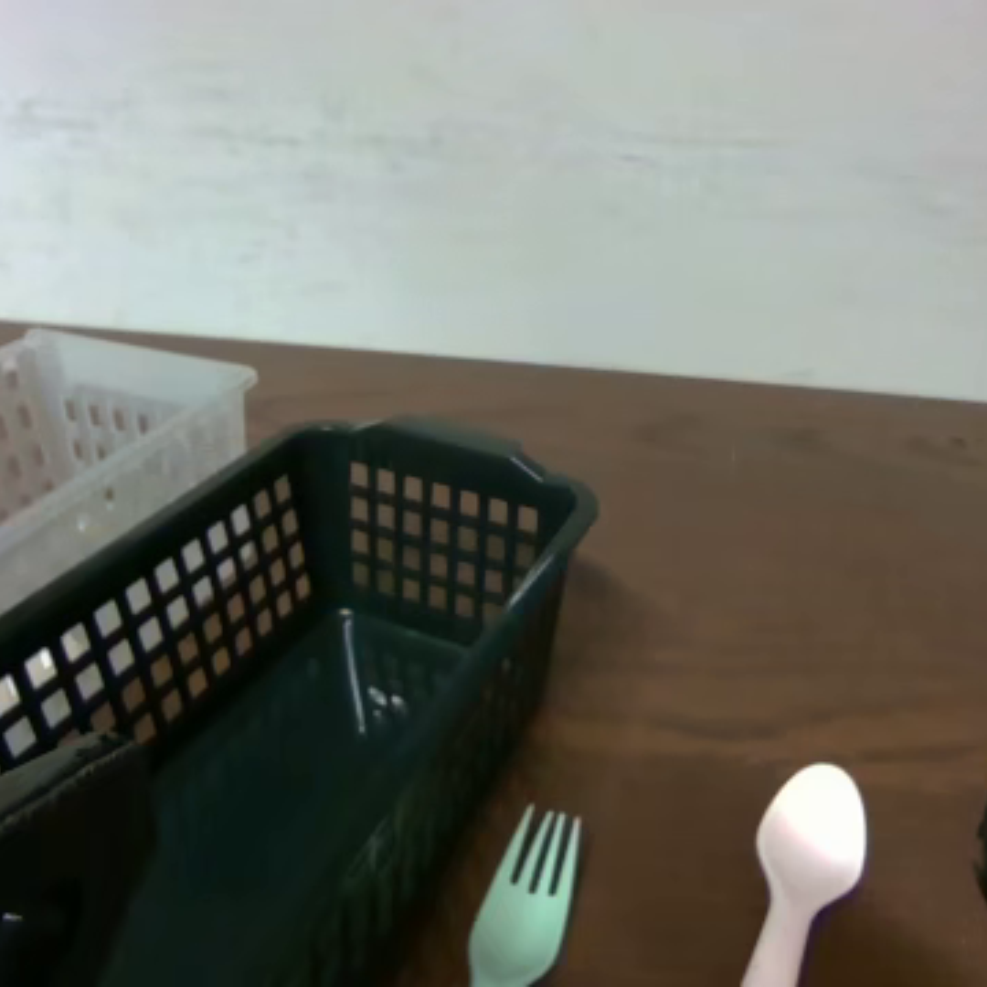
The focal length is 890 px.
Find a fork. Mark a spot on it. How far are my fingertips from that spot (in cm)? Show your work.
Where the fingertips would meet: at (557, 816), depth ~ 9.5 cm
Fork: at (522, 919), depth ~ 26.4 cm
Ahead = object depth - fingertip depth = 26.4 - 9.5 = 16.9 cm
Right of the fingertips ~ -1.1 cm
Down from the fingertips ~ 9.3 cm
Total distance = sqrt(ahead**2 + right**2 + down**2) = sqrt(16.9**2 + (-1.1)**2 + 9.3**2) = 19.3 cm
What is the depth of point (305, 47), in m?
0.525
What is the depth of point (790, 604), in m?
0.403
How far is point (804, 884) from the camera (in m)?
0.269
